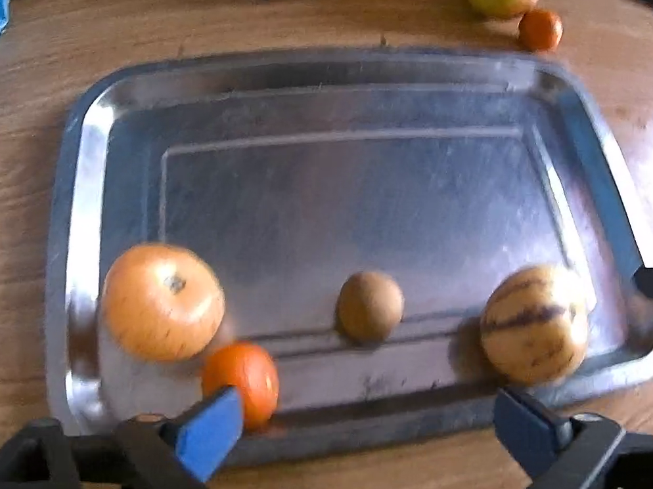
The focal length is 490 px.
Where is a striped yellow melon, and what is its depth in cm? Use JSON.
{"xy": [535, 326], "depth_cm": 17.5}
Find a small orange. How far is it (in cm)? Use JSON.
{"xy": [541, 29], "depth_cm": 27.7}
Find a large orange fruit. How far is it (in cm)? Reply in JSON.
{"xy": [163, 303], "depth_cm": 16.2}
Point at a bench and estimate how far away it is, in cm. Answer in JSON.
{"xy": [2, 247], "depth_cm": 19.3}
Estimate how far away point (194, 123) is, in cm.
23.2
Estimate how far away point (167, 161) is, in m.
0.223
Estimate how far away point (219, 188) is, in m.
0.222
